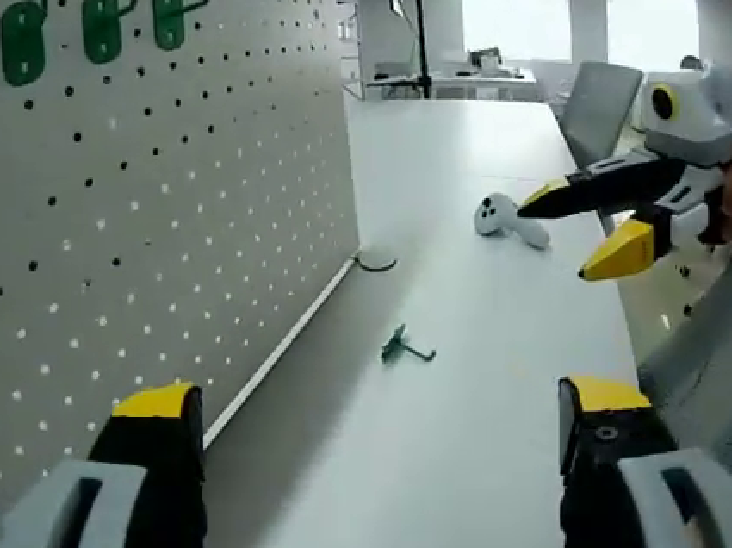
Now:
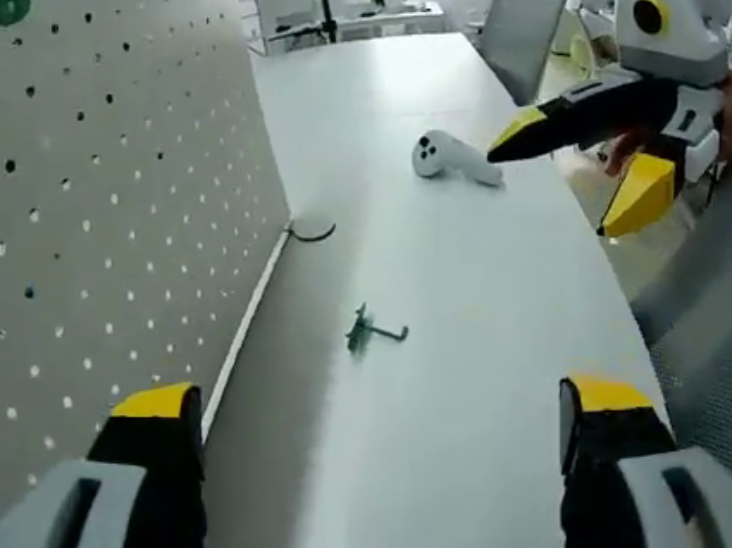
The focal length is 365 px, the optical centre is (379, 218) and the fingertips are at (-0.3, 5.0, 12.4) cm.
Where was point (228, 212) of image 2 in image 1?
[295, 239]
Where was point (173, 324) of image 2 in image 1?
[225, 321]
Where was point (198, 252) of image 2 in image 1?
[262, 268]
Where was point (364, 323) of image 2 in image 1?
[400, 341]
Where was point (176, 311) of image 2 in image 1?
[232, 311]
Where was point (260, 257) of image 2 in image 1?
[318, 281]
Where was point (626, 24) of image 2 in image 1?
[647, 110]
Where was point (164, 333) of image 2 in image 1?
[216, 326]
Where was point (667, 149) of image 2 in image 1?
[655, 216]
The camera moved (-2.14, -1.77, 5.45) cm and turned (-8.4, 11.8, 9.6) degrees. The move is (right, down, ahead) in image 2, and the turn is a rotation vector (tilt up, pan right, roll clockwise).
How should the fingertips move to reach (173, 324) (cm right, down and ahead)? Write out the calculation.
Same point in image 1: (225, 321)
Lens distortion: too large to triangulate
Depth ≈ 21.3 cm
Right of the camera ≈ -14.1 cm
Down from the camera ≈ 7.3 cm
Offset = (right, down, depth) - fingertips = (-14.1, 7.3, 21.3) - (-0.3, 5.0, 12.4) = (-13.8, 2.3, 8.9) cm
If I closed now, would that point be between the fingertips? no
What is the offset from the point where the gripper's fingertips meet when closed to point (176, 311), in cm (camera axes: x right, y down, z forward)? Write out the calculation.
Same point in image 1: (232, 311)
Lens distortion: too large to triangulate
Depth ≈ 21.9 cm
Right of the camera ≈ -14.0 cm
Down from the camera ≈ 6.4 cm
Offset = (right, down, depth) - fingertips = (-14.0, 6.4, 21.9) - (-0.3, 5.0, 12.4) = (-13.7, 1.4, 9.5) cm
If I closed now, would that point be between the fingertips? no
